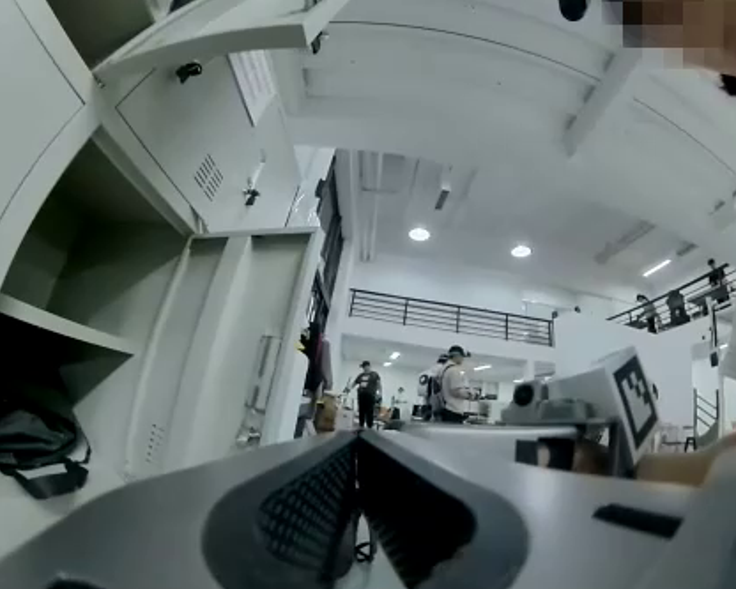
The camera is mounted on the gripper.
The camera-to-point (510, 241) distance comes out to 5.53 m.
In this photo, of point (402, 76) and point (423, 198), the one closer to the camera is point (402, 76).
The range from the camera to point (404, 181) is 4.90 m.
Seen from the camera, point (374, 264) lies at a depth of 6.93 m.
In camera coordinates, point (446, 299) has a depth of 6.61 m.
